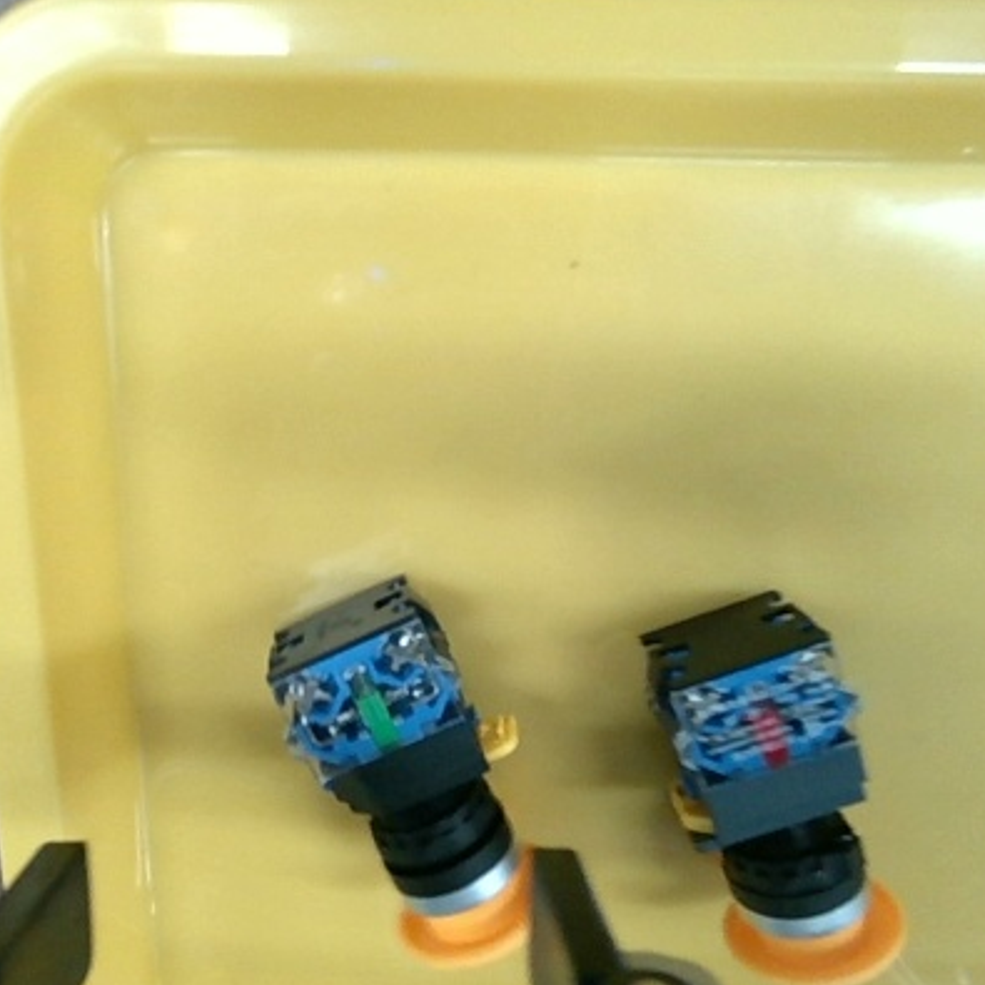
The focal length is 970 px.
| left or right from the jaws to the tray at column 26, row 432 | Left. |
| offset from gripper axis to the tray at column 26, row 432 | Left 5.6 cm; up 7.6 cm. |
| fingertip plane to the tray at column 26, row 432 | 2.9 cm. |
